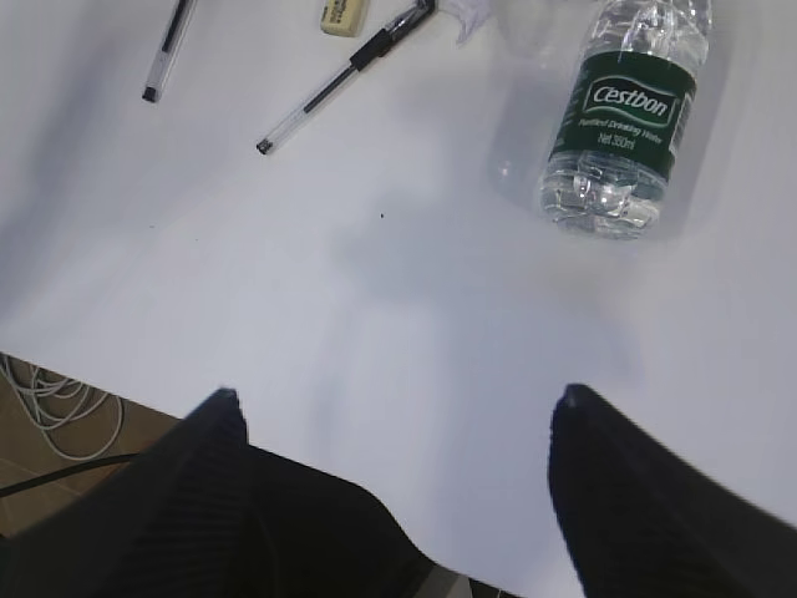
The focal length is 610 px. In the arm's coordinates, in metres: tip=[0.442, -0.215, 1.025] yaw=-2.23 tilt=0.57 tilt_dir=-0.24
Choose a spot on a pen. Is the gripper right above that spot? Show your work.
Pen: pixel (167, 50)
Spot straight below the gripper: (491, 356)
Offset right in the image ≈ -0.226 m
Offset up in the image ≈ 0.213 m
Image right, in the arm's axes = (cos(yaw), sin(yaw)) = (cos(-2.23), sin(-2.23)) = (-0.612, -0.790)
Image up, in the arm's axes = (-sin(yaw), cos(yaw)) = (0.790, -0.612)
Move = offset right * image right + offset up * image up = -0.226 * (-0.612, -0.790) + 0.213 * (0.790, -0.612) = (0.307, 0.048) m
Goal = tip + move = (0.442, -0.215) + (0.307, 0.048) = (0.749, -0.167) m
Distance to move = sqrt(0.307^2 + 0.048^2) = 0.311 m
Lined up (within 0.02 m)? 0.311 >= 0.02, so no
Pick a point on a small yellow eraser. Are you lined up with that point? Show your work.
Small yellow eraser: pixel (341, 19)
Spot straight below the gripper: (491, 356)
Offset right in the image ≈ -0.093 m
Offset up in the image ≈ 0.215 m
Image right, in the arm's axes = (cos(yaw), sin(yaw)) = (cos(-2.23), sin(-2.23)) = (-0.612, -0.790)
Image up, in the arm's axes = (-sin(yaw), cos(yaw)) = (0.790, -0.612)
Move = offset right * image right + offset up * image up = -0.093 * (-0.612, -0.790) + 0.215 * (0.790, -0.612) = (0.227, -0.058) m
Goal = tip + move = (0.442, -0.215) + (0.227, -0.058) = (0.669, -0.273) m
Distance to move = sqrt(0.227^2 + (-0.058)^2) = 0.234 m
Lined up (within 0.02 m)? 0.234 >= 0.02, so no
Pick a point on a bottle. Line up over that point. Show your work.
Bottle: pixel (615, 146)
Spot straight below the gripper: (491, 356)
Offset right in the image ≈ 0.064 m
Offset up in the image ≈ 0.103 m
Image right, in the arm's axes = (cos(yaw), sin(yaw)) = (cos(-2.23), sin(-2.23)) = (-0.612, -0.790)
Image up, in the arm's axes = (-sin(yaw), cos(yaw)) = (0.790, -0.612)
Move = offset right * image right + offset up * image up = 0.064 * (-0.612, -0.790) + 0.103 * (0.790, -0.612) = (0.042, -0.114) m
Goal = tip + move = (0.442, -0.215) + (0.042, -0.114) = (0.484, -0.329) m
Distance to move = sqrt(0.042^2 + (-0.114)^2) = 0.121 m
Already lined up (within 0.02 m)? 0.121 >= 0.02, so no
